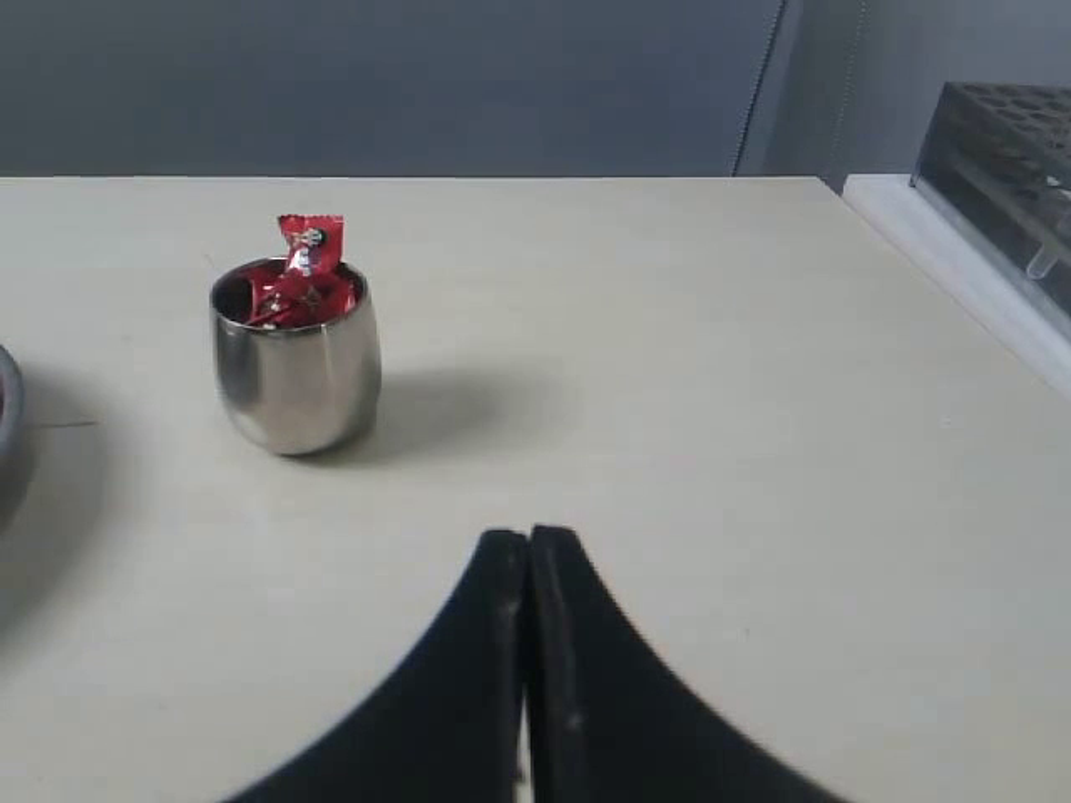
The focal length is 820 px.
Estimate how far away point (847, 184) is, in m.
0.68
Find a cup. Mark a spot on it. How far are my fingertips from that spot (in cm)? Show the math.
Where the fingertips would meet: at (528, 586), depth: about 12.0 cm
Cup: at (298, 377), depth: about 35.0 cm
Forward = object depth - fingertip depth = 35.0 - 12.0 = 23.0 cm
Right of the fingertips: about -9.8 cm
Down from the fingertips: about -2.8 cm
Straight-line distance = sqrt(forward^2 + right^2 + down^2) = sqrt(23.0^2 + (-9.8)^2 + (-2.8)^2) = 25.2 cm
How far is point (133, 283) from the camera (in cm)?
50.3
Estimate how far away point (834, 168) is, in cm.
101.5
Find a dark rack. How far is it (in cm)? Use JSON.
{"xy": [1004, 159], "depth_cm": 56.1}
